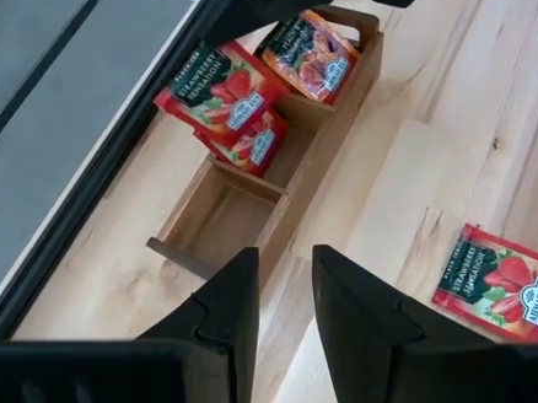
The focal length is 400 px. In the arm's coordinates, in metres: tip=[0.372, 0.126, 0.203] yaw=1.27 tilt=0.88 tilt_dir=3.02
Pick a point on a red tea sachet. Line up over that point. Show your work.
Red tea sachet: at (504, 286)
Where the gripper would land: (328, 360)
Gap right in the picture ≈ 0.123 m
Gap up in the picture ≈ 0.042 m
Picture right, in the arm's axes = (cos(yaw), sin(yaw)) = (cos(1.27), sin(1.27)) = (0.296, 0.955)
Picture up, in the arm's axes = (-sin(yaw), cos(yaw)) = (-0.955, 0.296)
Move = gap right · picture right + gap up · picture up = 0.123 · (0.296, 0.955) + 0.042 · (-0.955, 0.296) = (-0.004, 0.130) m
Target = tip + move = (0.372, 0.126) + (-0.004, 0.130) = (0.368, 0.256) m
Length of the move = √((-0.004)² + 0.130²) = 0.130 m
Lined up before the move (within 0.02 m)? 0.130 ≥ 0.02, so no
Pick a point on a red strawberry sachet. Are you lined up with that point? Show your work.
Red strawberry sachet: at (251, 154)
Where the gripper would land: (328, 360)
Gap right in the picture ≈ -0.046 m
Gap up in the picture ≈ 0.152 m
Picture right, in the arm's axes = (cos(yaw), sin(yaw)) = (cos(1.27), sin(1.27)) = (0.296, 0.955)
Picture up, in the arm's axes = (-sin(yaw), cos(yaw)) = (-0.955, 0.296)
Move = gap right · picture right + gap up · picture up = -0.046 · (0.296, 0.955) + 0.152 · (-0.955, 0.296) = (-0.159, 0.001) m
Target = tip + move = (0.372, 0.126) + (-0.159, 0.001) = (0.213, 0.127) m
Length of the move = √((-0.159)² + 0.001²) = 0.159 m
Lined up (within 0.02 m)? 0.159 ≥ 0.02, so no
